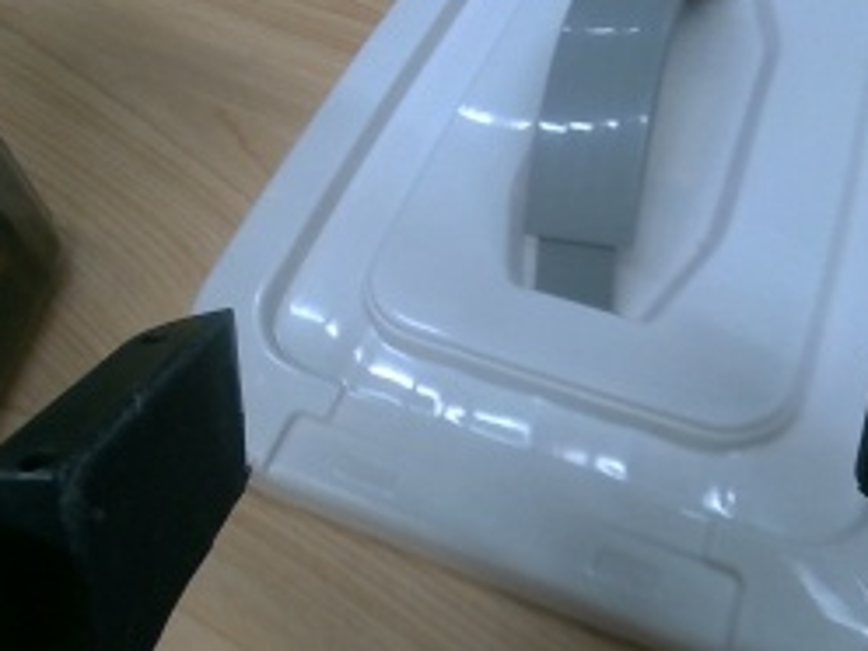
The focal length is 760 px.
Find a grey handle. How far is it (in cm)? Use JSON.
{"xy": [621, 117], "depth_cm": 15.6}
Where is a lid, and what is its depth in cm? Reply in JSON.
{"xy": [645, 302], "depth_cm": 16.8}
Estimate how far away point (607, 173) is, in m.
0.157
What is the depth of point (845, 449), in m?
0.149
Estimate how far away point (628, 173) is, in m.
0.155
